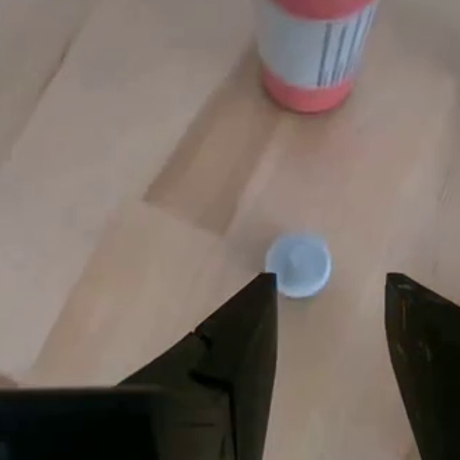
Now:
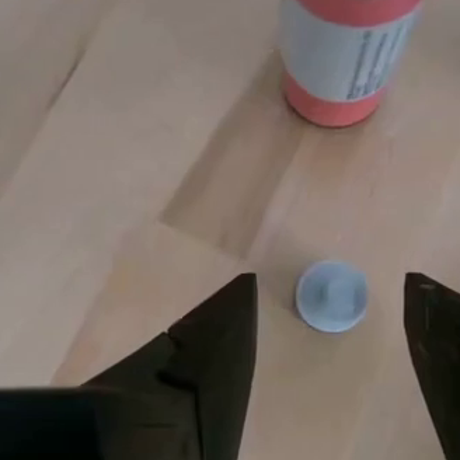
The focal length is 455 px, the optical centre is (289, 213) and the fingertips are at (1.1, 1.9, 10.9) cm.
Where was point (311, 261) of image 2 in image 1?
[280, 233]
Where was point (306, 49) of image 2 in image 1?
[277, 41]
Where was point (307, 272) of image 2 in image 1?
[276, 243]
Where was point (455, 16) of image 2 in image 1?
[422, 8]
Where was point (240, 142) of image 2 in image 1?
[219, 127]
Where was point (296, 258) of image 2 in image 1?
[270, 233]
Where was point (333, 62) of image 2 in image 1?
[301, 53]
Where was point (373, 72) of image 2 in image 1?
[338, 62]
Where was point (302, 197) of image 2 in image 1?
[276, 177]
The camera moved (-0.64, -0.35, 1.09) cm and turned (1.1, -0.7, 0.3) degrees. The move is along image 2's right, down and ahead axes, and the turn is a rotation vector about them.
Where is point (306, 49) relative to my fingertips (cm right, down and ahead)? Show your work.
In image 1: (277, 41)
Lens distortion: small
Corrected for the turn = (277, 41) rotated by (-1.1, 0.7, -0.3) degrees = (282, 51)
Shift in x = 282 − 306 = -24 px
Pixels from centre = 282 − 289 = -7 px
Depth = (focal length × move right − pixels from centre × move ahead) / shift = (455 × (-0.64) − (-7) × 1.09) / (-24) = (-291.2 − (-7.63)) / (-24) = -283.57 / (-24) = 11.8 cm
Right of the camera = (x − centre x) × depth / focal length = (306 − 289) × 11.8 / 455 = 0.4 cm
Down from the camera = (y − centre y) × depth / focal length = (49 − 213) × 11.8 / 455 = -4.3 cm
From the fingertips = (right, down, depth) − fingertips = (0.4, -4.3, 11.8) − (1.1, 1.9, 10.9) = (-0.7, -6.2, 0.9) cm
Between the fingers? no
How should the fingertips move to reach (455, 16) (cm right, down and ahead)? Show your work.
In image 1: (422, 8)
Lens distortion: small
Corrected for the turn = (422, 8) rotated by (-1.1, 0.7, -0.3) degrees = (426, 17)
Shift in x = 426 − 455 = -29 px
Pixels from centre = 426 − 289 = 137 px
Depth = (focal length × move right − pixels from centre × move ahead) / shift = (455 × (-0.64) − 137 × 1.09) / (-29) = (-291.2 − 149.33) / (-29) = -440.53 / (-29) = 15.2 cm
Right of the camera = (x − centre x) × depth / focal length = (455 − 289) × 15.2 / 455 = 5.5 cm
Down from the camera = (y − centre y) × depth / focal length = (16 − 213) × 15.2 / 455 = -6.6 cm
From the fingertips = (right, down, depth) − fingertips = (5.5, -6.6, 15.2) − (1.1, 1.9, 10.9) = (4.4, -8.5, 4.3) cm
Between the fingers? no
